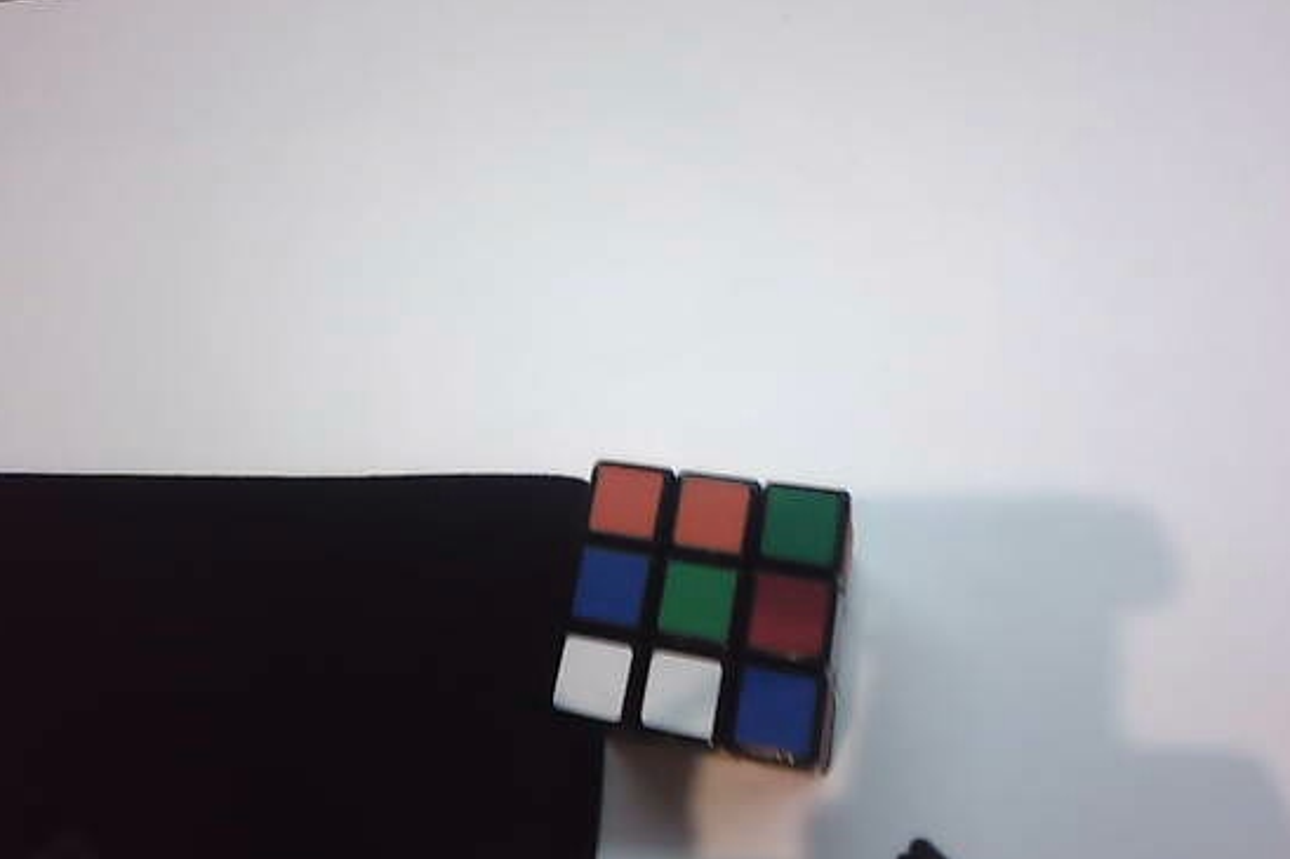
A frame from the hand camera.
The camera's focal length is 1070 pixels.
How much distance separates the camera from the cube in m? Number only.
0.227

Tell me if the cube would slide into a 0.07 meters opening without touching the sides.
yes

